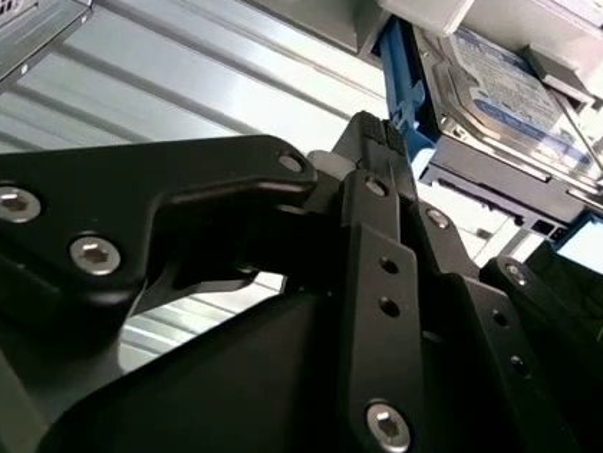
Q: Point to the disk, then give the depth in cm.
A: x=511, y=92, 25 cm
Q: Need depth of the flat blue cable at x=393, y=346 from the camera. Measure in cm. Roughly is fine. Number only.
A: no flat blue cable visible
